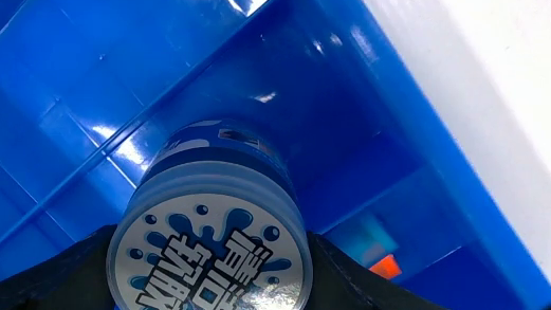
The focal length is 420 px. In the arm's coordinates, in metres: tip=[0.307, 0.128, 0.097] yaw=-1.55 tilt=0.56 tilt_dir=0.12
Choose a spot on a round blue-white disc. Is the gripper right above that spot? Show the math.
Round blue-white disc: pixel (208, 276)
Going straight down, the gripper lands at: (211, 239)
Gap right in the image ≈ 0.002 m
Gap up in the image ≈ -0.001 m
Image right, in the arm's axes = (cos(yaw), sin(yaw)) = (cos(-1.55), sin(-1.55)) = (0.021, -1.000)
Image up, in the arm's axes = (-sin(yaw), cos(yaw)) = (1.000, 0.021)
Move = gap right × image right + gap up × image up = 0.002 × (0.021, -1.000) + (-0.001) × (1.000, 0.021) = (-0.001, -0.002) m
New position = tip + move = (0.307, 0.128) + (-0.001, -0.002) = (0.306, 0.126) m
Distance to move = √((-0.001)² + (-0.002)²) = 0.002 m
Lined up (within 0.02 m)? 0.002 < 0.02, so yes
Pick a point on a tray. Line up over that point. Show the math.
Tray: pixel (49, 94)
Going straight down, the gripper lands at: (211, 239)
Gap right in the image ≈ -0.095 m
Gap up in the image ≈ 0.042 m
Image right, in the arm's axes = (cos(yaw), sin(yaw)) = (cos(-1.55), sin(-1.55)) = (0.021, -1.000)
Image up, in the arm's axes = (-sin(yaw), cos(yaw)) = (1.000, 0.021)
Move = gap right × image right + gap up × image up = -0.095 × (0.021, -1.000) + 0.042 × (1.000, 0.021) = (0.040, 0.096) m
New position = tip + move = (0.307, 0.128) + (0.040, 0.096) = (0.347, 0.224) m
Distance to move = √(0.040² + 0.096²) = 0.104 m
Lined up before the move (within 0.02 m)? 0.104 ≥ 0.02, so no
